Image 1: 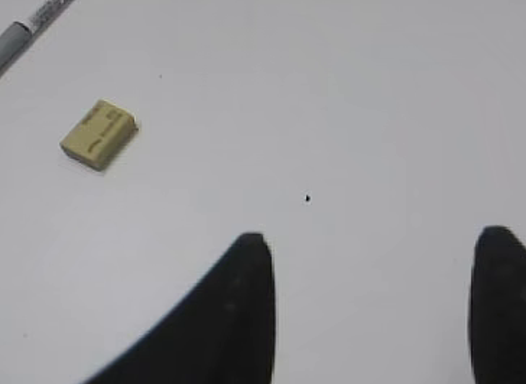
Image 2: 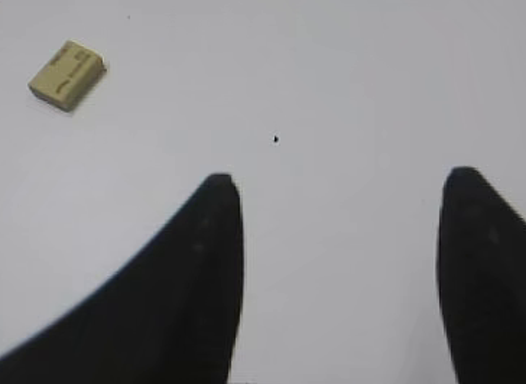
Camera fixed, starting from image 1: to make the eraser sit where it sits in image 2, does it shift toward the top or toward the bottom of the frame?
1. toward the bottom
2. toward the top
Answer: 2. toward the top
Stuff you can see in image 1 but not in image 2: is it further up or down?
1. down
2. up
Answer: 2. up
